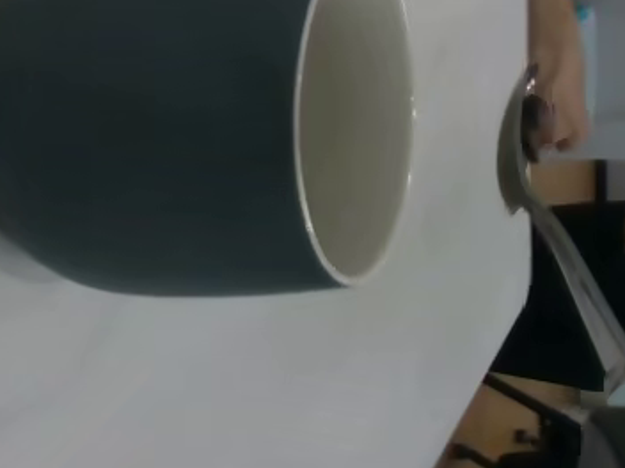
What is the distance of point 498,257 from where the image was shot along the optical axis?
0.80 meters

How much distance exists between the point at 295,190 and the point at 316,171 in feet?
0.17

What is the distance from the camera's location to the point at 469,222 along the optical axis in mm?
717

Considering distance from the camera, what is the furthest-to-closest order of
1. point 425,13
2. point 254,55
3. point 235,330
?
point 425,13
point 235,330
point 254,55

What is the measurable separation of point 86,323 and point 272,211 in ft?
0.35

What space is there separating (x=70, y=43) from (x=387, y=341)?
36.0cm

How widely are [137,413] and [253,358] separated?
8.3cm

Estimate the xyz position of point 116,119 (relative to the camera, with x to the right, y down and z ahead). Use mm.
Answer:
(-44, -26, 242)

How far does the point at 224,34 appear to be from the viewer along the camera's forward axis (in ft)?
0.76

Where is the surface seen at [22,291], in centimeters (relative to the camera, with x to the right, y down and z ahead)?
(-7.8, 1.6, 29.2)

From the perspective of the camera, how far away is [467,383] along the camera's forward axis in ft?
2.42

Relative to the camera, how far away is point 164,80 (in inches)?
9.30

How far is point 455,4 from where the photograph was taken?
25.83 inches

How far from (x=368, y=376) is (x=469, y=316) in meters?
0.19

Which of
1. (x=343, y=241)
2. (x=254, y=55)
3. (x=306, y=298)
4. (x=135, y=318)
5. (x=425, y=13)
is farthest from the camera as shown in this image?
(x=425, y=13)

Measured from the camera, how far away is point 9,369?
0.29 metres

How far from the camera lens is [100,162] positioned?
0.25 metres

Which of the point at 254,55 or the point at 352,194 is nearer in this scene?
the point at 254,55

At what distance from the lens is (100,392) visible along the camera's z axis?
12.94 inches

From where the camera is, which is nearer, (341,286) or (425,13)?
(341,286)

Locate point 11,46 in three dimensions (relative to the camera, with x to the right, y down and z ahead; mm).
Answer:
(-70, -44, 253)

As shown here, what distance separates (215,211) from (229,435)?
189mm
